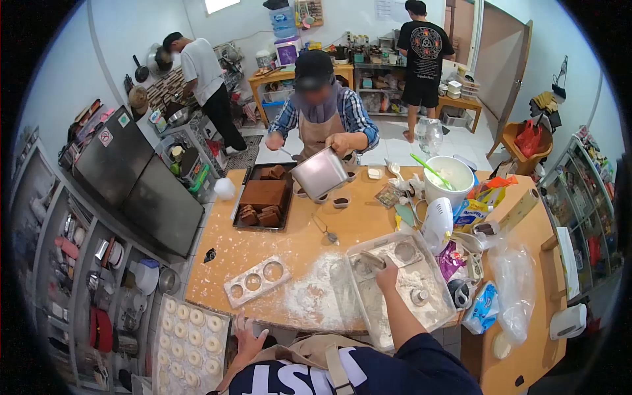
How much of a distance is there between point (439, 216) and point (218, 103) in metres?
2.080

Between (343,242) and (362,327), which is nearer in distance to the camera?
(362,327)

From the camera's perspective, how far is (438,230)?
0.566 m

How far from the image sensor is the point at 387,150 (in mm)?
1968

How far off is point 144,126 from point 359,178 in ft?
6.487

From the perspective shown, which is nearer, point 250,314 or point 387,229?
point 250,314

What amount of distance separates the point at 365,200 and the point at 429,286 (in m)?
0.428

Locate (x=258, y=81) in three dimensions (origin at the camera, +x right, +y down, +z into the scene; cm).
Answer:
(-68.3, -136.0, 185.7)

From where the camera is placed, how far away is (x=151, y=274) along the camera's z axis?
125.8 centimetres

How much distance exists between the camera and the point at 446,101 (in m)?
1.839

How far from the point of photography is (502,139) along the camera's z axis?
157.1 cm

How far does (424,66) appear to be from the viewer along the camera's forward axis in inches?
50.35

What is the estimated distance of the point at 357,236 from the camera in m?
0.749

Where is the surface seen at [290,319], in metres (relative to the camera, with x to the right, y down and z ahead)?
(-0.101, 0.382, 0.594)

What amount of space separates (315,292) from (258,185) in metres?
0.516

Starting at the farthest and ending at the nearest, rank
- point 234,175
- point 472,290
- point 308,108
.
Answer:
point 234,175
point 308,108
point 472,290

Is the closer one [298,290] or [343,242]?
[298,290]

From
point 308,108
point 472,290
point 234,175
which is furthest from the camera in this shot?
point 234,175

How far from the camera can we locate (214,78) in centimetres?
139.5

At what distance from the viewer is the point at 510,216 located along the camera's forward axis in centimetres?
52.8

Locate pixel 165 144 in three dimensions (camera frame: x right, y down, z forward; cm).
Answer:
(-144.3, -56.4, 141.2)

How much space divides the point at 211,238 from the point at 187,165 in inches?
45.10

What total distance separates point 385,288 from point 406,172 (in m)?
0.561
